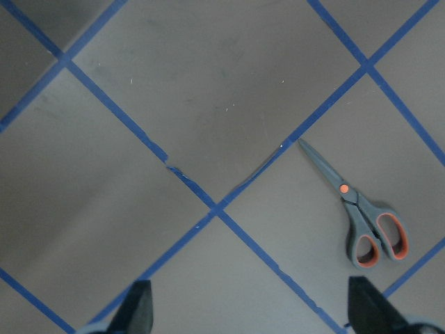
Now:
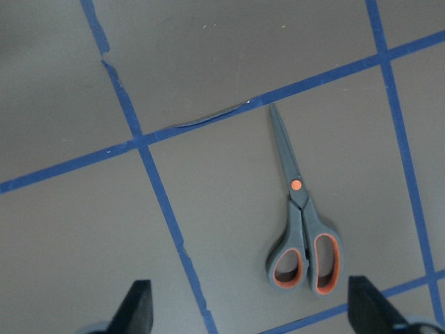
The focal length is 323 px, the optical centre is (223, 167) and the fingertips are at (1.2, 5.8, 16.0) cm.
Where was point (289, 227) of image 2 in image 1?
[353, 221]
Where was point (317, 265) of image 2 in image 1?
[387, 239]
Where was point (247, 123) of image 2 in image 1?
[287, 161]
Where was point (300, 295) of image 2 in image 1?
[383, 266]
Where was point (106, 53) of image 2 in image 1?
[167, 161]
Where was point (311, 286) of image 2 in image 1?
[390, 256]
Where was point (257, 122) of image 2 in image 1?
[294, 157]
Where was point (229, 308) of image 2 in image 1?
[334, 299]
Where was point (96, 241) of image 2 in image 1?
[216, 293]
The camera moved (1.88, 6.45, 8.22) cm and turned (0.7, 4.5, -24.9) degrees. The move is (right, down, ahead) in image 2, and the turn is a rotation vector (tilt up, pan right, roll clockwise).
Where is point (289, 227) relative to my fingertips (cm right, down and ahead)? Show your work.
In image 1: (353, 221)
Lens distortion: small
Without the rotation = (353, 221) rotated by (-0.7, -4.5, 24.9) degrees = (291, 267)
Disparity in y = 267 - 227 = 40 px
Pixels from centre = 267 - 167 = 100 px
Depth = (focal length × move down - pixels from centre × move ahead) / disparity = (323 × 6.45 - 100 × 8.22) / 40 = (2083.35 - 822) / 40 = 1261.35 / 40 = 31.5 cm
Right of the camera = (x - centre x) × depth / focal length = (289 - 223) × 31.5 / 323 = 6.4 cm
Down from the camera = (y - centre y) × depth / focal length = (227 - 167) × 31.5 / 323 = 5.9 cm
Offset = (right, down, depth) - fingertips = (6.4, 5.9, 31.5) - (1.2, 5.8, 16.0) = (5.2, 0.1, 15.5) cm
Is that point where the fingertips would close? no
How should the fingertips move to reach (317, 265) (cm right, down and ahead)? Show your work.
In image 1: (387, 239)
Lens distortion: small
Without the rotation = (387, 239) rotated by (-0.7, -4.5, 24.9) degrees = (313, 296)
Disparity in y = 296 - 265 = 31 px
Pixels from centre = 296 - 167 = 129 px
Depth = (focal length × move down - pixels from centre × move ahead) / disparity = (323 × 6.45 - 129 × 8.22) / 31 = (2083.35 - 1060.38) / 31 = 1022.97 / 31 = 33.0 cm
Right of the camera = (x - centre x) × depth / focal length = (317 - 223) × 33.0 / 323 = 9.6 cm
Down from the camera = (y - centre y) × depth / focal length = (265 - 167) × 33.0 / 323 = 10.0 cm
Offset = (right, down, depth) - fingertips = (9.6, 10.0, 33.0) - (1.2, 5.8, 16.0) = (8.4, 4.2, 17.0) cm
Is that point where the fingertips would close? no
